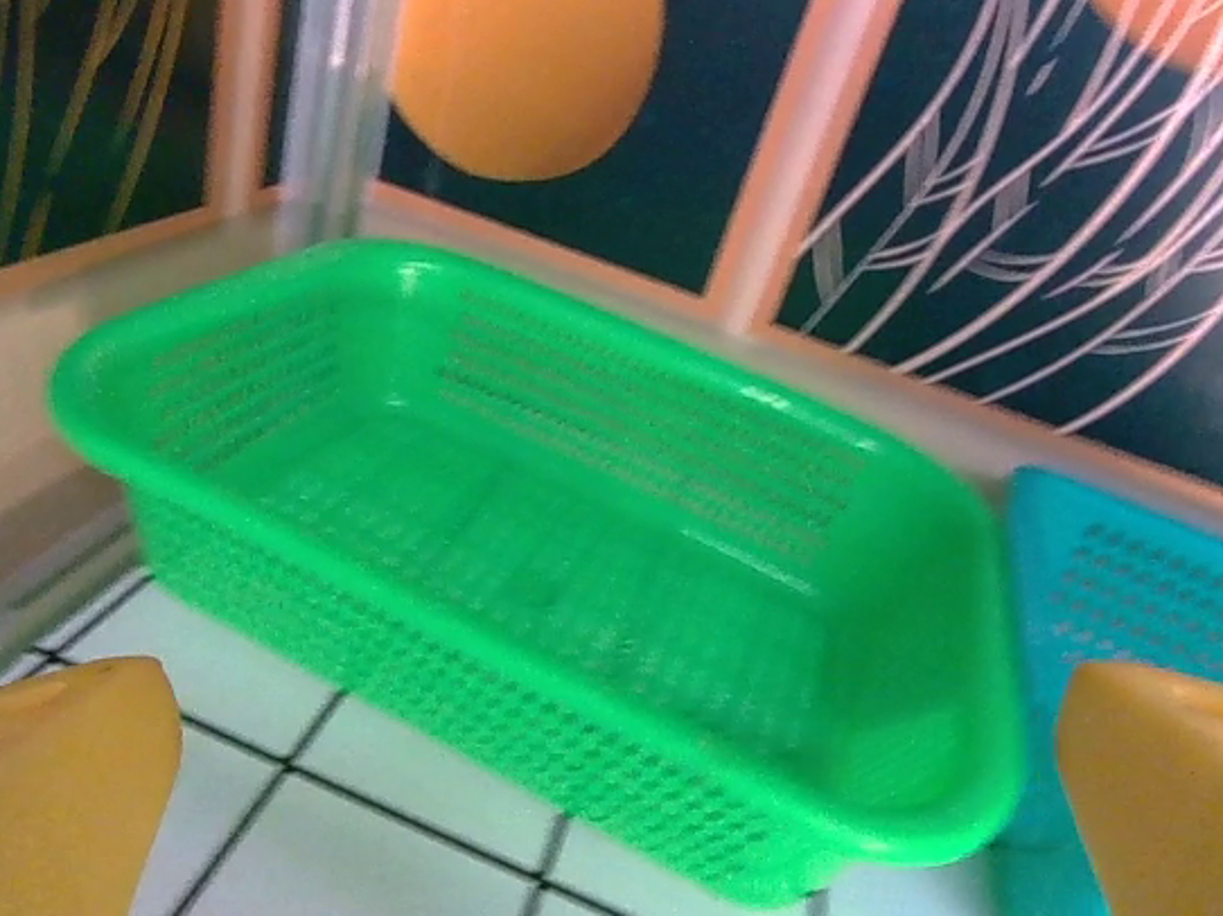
length of the green basket:
37.0 centimetres.
